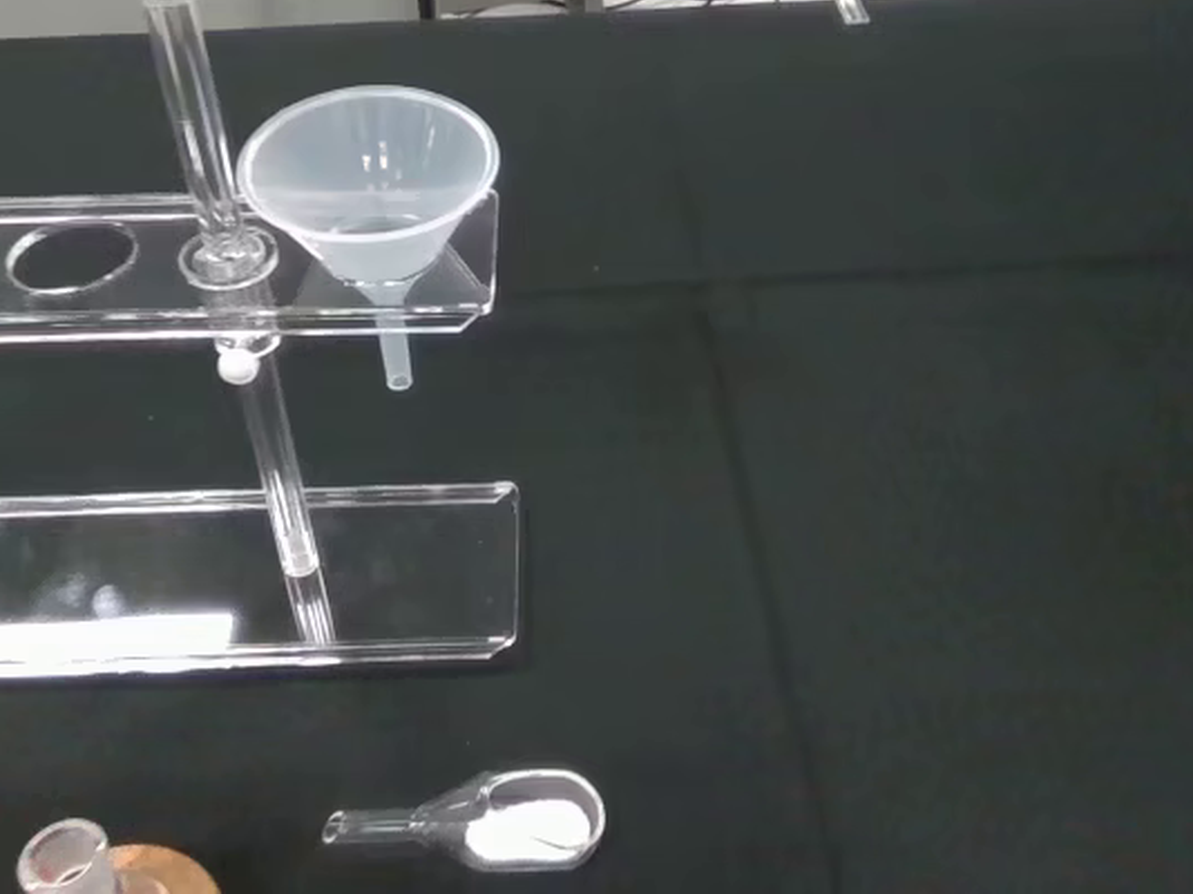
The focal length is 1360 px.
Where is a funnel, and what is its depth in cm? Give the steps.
Position in the image: (369, 173)
Opposite edges: (323, 265), (493, 134)
Span in the image = √((493 - 323)² + (265 - 134)²) = 215 px
Real span ≈ 7.6 cm
Depth = focal length × real span / span in the image = 1360 × 7.6 / 215 = 48.1 cm
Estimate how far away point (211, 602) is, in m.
0.613
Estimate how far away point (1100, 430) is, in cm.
68.7
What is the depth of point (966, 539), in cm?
63.4
